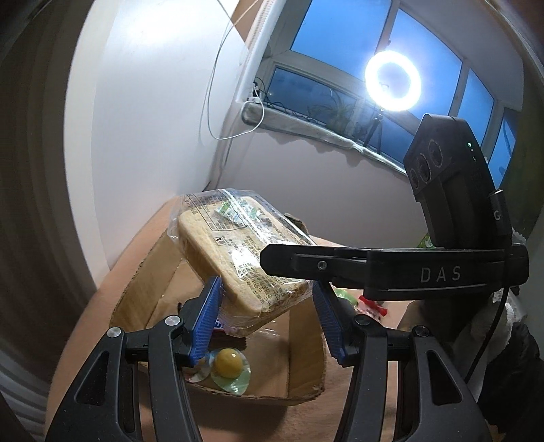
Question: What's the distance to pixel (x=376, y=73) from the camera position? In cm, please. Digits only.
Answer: 58.5

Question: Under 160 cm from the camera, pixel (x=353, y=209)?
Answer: Yes

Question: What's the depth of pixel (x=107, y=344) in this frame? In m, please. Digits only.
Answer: 0.051

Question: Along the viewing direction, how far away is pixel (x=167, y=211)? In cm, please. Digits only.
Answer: 36.0

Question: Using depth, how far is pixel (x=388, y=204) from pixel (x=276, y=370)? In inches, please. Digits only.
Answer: 34.3

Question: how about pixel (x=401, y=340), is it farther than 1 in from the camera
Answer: Yes

